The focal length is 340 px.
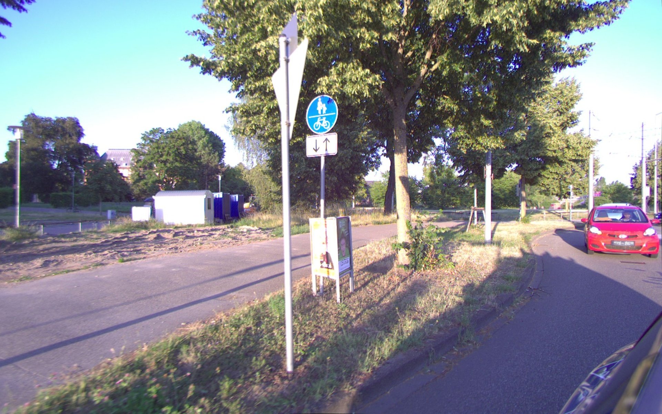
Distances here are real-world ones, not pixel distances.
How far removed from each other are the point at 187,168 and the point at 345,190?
5557 cm

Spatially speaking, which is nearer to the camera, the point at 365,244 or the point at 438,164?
the point at 365,244

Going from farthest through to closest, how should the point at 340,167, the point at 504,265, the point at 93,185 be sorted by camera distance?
the point at 93,185 → the point at 340,167 → the point at 504,265

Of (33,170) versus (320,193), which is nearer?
(320,193)

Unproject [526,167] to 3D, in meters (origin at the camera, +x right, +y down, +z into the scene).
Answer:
(12.70, -2.18, 21.77)

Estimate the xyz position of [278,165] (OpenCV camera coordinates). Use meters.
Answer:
(-2.85, -2.15, 20.21)

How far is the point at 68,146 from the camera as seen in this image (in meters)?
61.5

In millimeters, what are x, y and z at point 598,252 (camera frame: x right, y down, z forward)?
(8283, 1436, 10416)

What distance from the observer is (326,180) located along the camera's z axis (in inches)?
774

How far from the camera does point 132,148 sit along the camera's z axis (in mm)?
66830

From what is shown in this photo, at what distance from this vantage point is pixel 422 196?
72299 millimetres

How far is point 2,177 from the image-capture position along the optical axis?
57.7m

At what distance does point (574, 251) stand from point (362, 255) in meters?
6.83

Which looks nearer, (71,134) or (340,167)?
(340,167)

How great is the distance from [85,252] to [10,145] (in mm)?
77515

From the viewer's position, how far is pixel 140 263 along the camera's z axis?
25.9 ft

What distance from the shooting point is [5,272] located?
6919 mm

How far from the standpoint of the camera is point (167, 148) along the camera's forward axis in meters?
63.4

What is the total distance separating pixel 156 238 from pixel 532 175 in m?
21.5

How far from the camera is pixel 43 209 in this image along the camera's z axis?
132ft

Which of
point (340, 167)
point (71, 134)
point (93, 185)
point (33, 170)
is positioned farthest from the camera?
point (71, 134)

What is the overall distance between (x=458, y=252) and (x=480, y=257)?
2.64ft

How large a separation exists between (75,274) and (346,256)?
19.6ft
